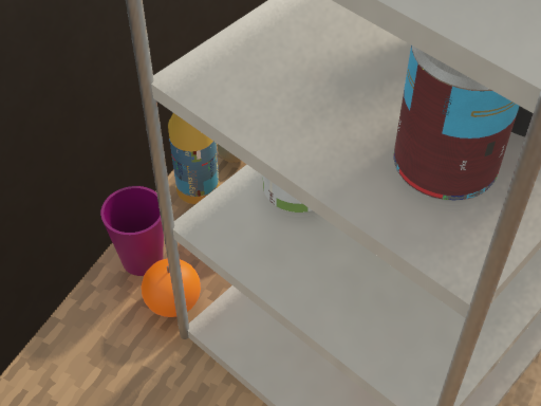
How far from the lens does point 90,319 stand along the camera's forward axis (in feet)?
3.124

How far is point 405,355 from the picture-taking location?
2.297 ft

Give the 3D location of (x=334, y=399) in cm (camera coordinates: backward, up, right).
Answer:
(-87.3, -20.3, 6.6)

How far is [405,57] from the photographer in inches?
26.16

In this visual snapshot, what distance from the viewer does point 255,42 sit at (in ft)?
2.216

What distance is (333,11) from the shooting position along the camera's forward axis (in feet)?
2.302

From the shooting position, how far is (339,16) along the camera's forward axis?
0.697 metres

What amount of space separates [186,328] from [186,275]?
57mm

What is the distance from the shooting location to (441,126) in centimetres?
51.7

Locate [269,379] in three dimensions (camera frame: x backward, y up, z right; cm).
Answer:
(-88.8, -18.4, 0.0)

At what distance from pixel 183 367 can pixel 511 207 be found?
0.559m

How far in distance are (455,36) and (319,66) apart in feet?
0.862

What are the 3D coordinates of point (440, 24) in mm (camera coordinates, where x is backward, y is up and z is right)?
(-407, 87, 83)

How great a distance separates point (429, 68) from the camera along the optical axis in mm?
497

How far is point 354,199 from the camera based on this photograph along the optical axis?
0.572m
